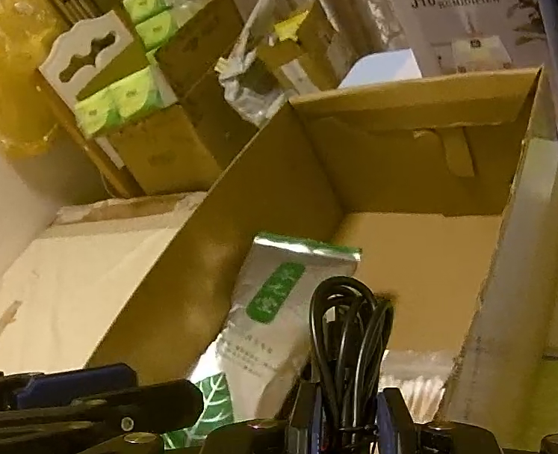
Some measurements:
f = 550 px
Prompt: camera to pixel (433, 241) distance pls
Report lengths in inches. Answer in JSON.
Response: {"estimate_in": 17.0}

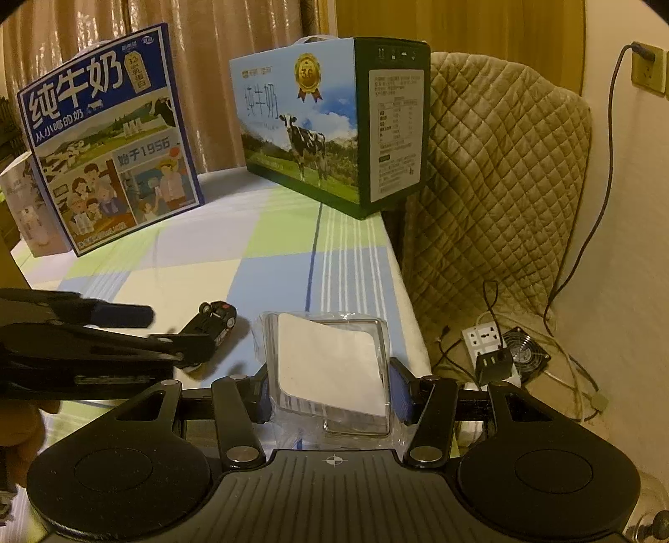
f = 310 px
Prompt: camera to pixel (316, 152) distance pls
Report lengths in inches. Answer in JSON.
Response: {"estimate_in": 13.2}

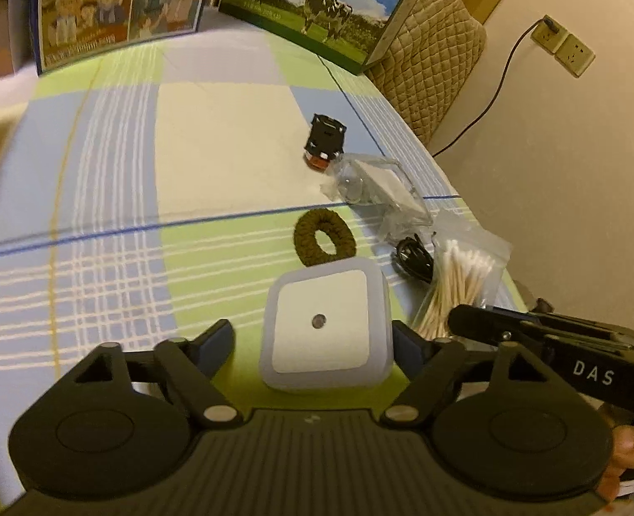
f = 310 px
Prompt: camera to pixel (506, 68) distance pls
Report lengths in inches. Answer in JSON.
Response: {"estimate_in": 21.0}

